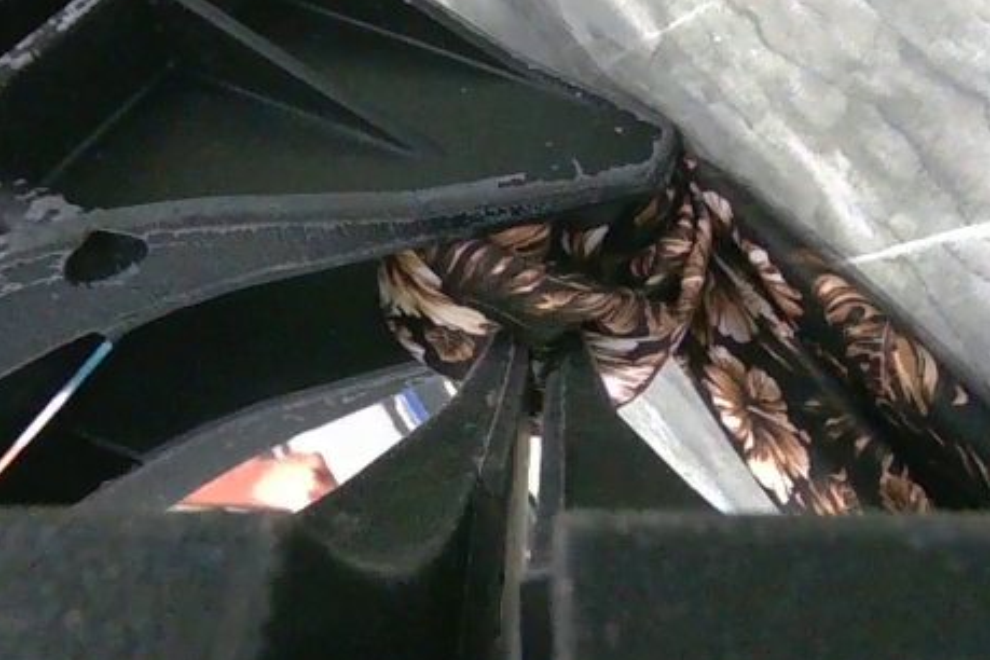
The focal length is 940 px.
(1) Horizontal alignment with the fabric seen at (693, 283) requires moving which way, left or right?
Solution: right
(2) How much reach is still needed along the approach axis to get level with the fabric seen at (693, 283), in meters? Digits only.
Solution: 0.006
